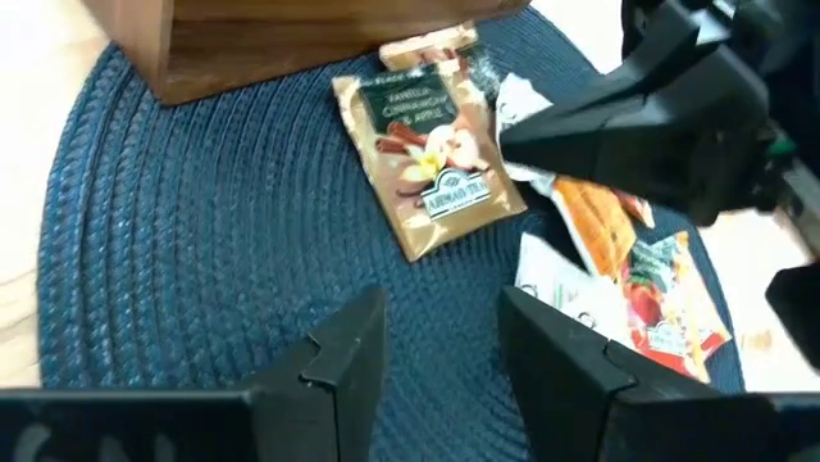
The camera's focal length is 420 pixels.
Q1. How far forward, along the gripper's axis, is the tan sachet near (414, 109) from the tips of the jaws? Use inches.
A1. 3.5 inches

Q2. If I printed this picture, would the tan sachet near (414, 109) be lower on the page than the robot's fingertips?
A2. no

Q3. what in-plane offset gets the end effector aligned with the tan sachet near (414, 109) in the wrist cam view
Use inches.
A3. left 0.4 inches and up 1.8 inches

